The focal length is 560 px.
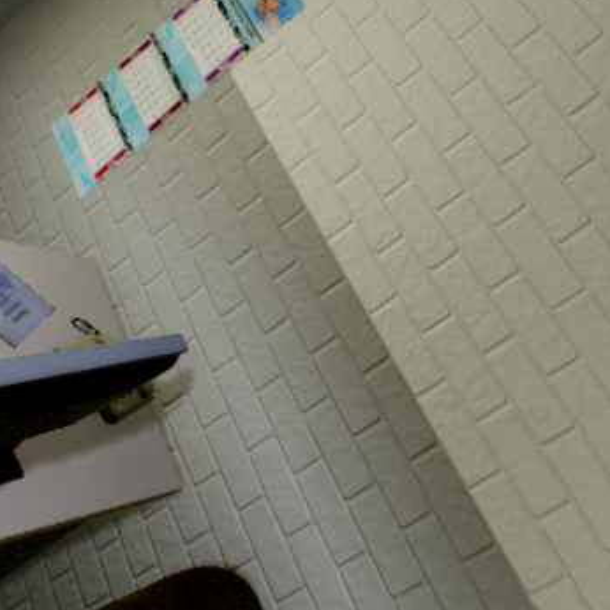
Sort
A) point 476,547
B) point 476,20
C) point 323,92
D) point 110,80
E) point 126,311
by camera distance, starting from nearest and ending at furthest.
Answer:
1. point 476,547
2. point 476,20
3. point 323,92
4. point 126,311
5. point 110,80

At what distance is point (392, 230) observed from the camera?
4.90 ft

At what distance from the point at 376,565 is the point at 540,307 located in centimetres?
75

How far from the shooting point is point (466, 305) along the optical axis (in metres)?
1.37

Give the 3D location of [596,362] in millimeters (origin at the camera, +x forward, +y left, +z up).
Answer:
(1209, -669, -131)

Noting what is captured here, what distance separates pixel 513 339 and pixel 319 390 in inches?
21.1

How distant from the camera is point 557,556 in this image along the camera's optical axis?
1215 mm

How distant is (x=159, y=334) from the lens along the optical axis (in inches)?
72.4

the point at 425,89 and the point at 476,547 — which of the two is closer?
the point at 476,547

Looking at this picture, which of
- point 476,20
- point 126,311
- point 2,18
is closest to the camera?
point 476,20

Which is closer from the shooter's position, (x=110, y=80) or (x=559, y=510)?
(x=559, y=510)

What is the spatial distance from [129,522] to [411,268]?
1128 millimetres

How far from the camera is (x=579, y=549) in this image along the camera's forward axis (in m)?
1.19

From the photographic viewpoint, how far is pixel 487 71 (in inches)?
55.3

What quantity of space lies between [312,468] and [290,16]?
1.35m

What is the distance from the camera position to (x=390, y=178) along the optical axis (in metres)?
1.51

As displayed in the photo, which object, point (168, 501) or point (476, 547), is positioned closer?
point (476, 547)

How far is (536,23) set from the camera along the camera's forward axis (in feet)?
4.44

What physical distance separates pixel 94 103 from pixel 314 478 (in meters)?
1.50

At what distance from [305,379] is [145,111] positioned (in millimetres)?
1080

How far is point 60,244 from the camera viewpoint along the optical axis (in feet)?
6.88

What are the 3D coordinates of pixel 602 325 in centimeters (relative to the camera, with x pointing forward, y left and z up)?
(121, -69, -5)

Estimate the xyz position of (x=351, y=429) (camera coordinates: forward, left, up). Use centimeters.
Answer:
(149, -13, -32)
